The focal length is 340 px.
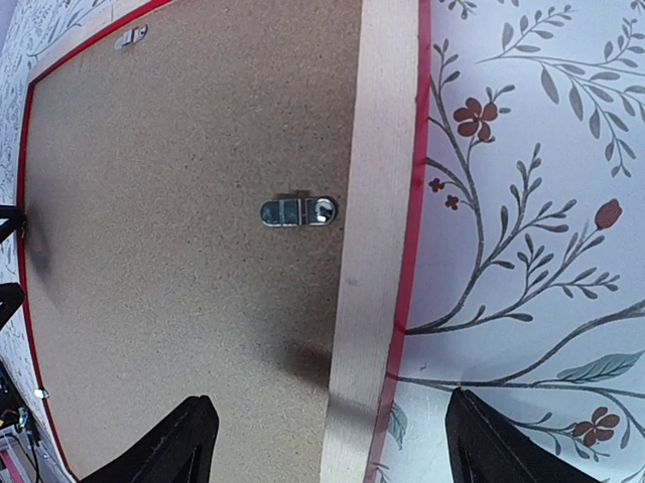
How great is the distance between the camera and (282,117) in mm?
106

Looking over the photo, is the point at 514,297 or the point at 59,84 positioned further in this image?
the point at 59,84

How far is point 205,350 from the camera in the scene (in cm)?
12.8

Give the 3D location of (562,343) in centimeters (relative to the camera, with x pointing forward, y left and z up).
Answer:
(8.1, -7.0, -3.0)

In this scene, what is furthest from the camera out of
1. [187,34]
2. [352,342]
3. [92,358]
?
[92,358]

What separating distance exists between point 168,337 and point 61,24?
12.29 inches

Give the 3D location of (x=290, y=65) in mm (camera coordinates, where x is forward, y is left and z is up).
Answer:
(104, 11, 58)

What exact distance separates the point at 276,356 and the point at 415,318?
0.049 m

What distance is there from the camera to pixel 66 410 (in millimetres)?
221

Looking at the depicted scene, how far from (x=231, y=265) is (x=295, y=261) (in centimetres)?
2.6

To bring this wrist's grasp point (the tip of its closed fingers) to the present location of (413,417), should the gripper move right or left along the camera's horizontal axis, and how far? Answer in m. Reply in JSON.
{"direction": "right", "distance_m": 0.029}

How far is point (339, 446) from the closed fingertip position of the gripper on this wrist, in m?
0.020

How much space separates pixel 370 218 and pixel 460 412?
6.2cm

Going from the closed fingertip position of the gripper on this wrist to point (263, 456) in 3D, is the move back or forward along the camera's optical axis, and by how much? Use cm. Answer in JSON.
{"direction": "forward", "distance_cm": 2.8}

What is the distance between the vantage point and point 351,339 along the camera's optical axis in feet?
0.316

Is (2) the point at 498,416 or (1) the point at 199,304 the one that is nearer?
(2) the point at 498,416

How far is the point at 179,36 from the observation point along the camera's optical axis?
12.5cm

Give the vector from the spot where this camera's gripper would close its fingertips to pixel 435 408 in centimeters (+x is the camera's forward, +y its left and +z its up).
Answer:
(0.6, -3.5, -0.3)

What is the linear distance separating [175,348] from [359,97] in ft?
0.406

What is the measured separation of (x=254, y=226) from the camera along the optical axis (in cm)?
11.3

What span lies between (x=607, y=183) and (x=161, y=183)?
15.9 cm

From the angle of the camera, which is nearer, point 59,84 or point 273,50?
point 273,50

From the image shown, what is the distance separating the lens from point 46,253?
201 mm

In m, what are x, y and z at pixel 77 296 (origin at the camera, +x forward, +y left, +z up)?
(0.177, 0.157, -0.036)

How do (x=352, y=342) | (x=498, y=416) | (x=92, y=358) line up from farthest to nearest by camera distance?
(x=92, y=358) → (x=352, y=342) → (x=498, y=416)

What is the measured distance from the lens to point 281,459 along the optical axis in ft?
0.384

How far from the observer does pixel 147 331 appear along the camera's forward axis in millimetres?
144
